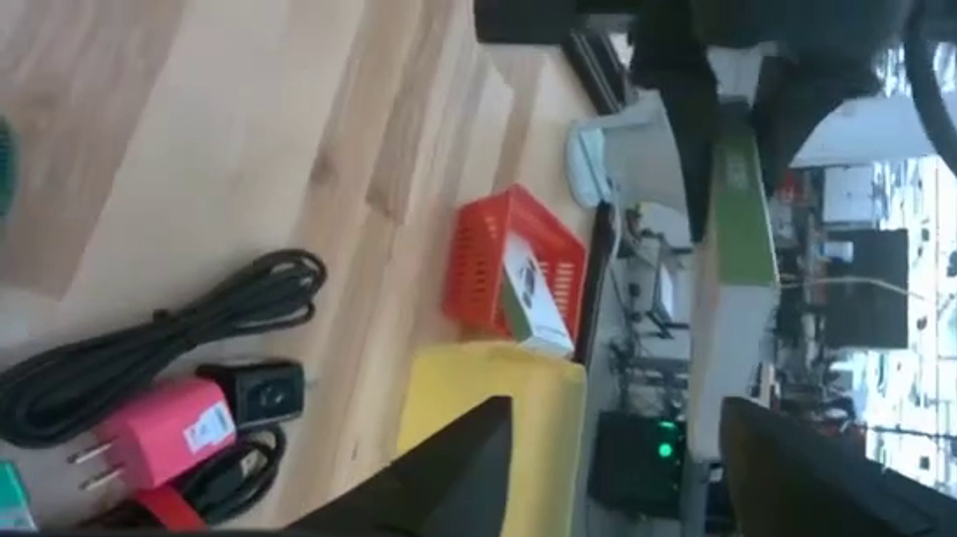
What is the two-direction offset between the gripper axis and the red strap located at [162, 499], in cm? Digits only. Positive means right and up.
-18.5, -10.3
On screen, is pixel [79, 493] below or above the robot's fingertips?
below
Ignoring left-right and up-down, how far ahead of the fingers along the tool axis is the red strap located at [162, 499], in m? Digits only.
0.104
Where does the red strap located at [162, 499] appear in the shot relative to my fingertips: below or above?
below
